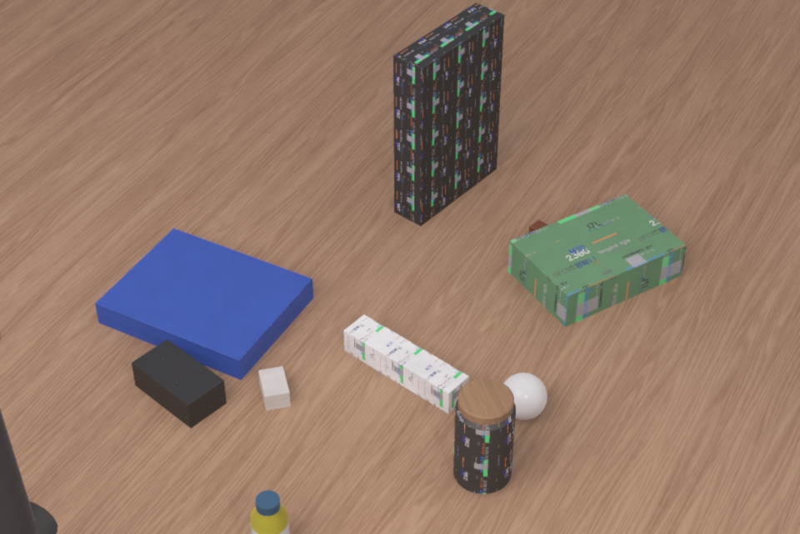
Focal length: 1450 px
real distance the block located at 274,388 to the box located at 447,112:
0.5 m
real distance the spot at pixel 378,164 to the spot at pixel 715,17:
0.8 m
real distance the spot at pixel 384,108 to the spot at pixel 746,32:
0.7 m
